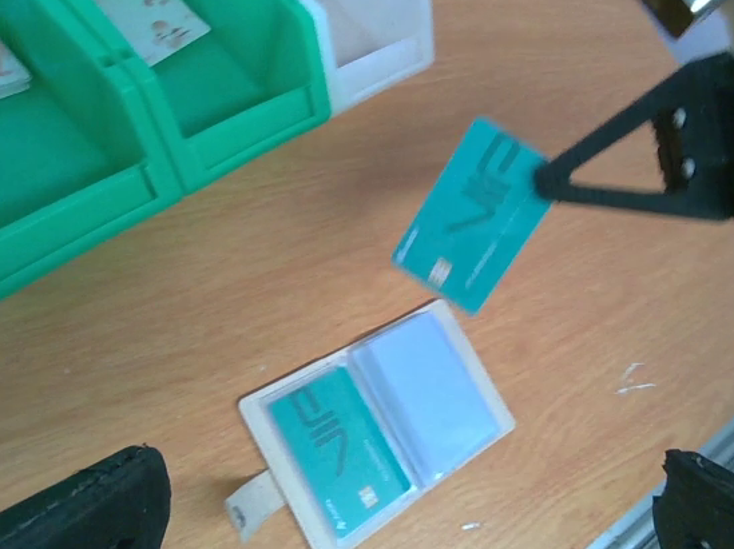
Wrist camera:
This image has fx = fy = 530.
Question: After a horizontal flip (left swapped with right), which half of the image would the teal card @ (481, 211) be in, right or left?
Answer: left

Question: With the gripper at the image centre, which of its sides is less likely to bump the teal card @ (481, 211), left or right?
Answer: left

Question: Using top-left origin pixel coordinates, which of the blue card @ (440, 417) or the teal card @ (481, 211) has the maximum vertical coordinate?
Answer: the blue card

